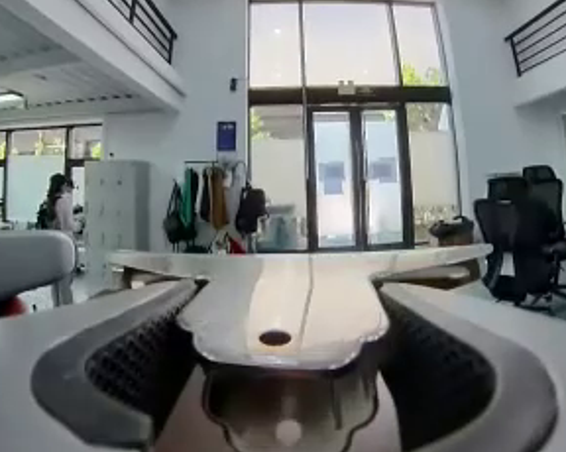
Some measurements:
estimated depth of pixel column 142, row 61 (cm) = 288
estimated depth of pixel column 378, row 181 (cm) = 476
estimated depth of pixel column 368, row 63 (cm) = 444
estimated depth of pixel column 124, row 213 (cm) = 402
estimated depth of pixel column 26, row 144 (cm) = 446
